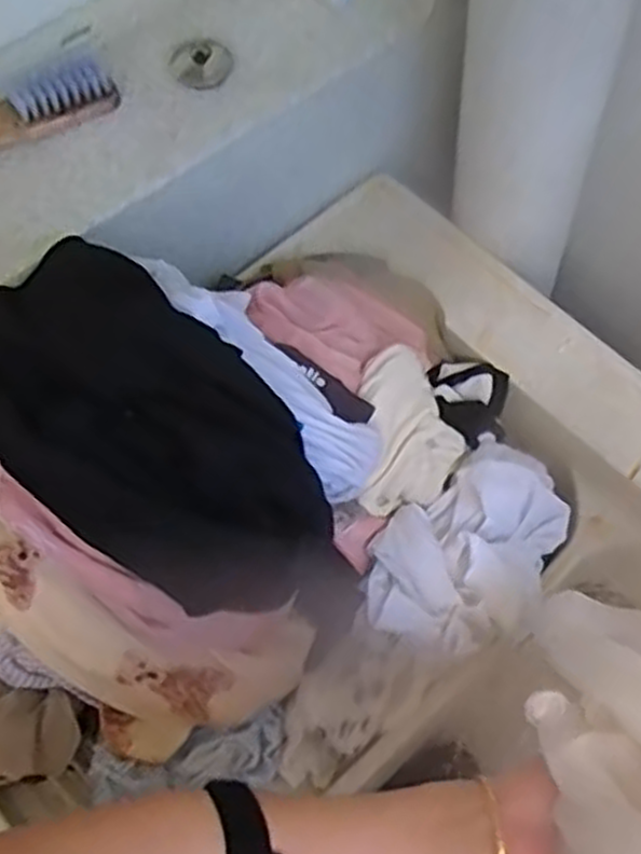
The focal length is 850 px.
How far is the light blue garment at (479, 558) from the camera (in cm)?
64.0
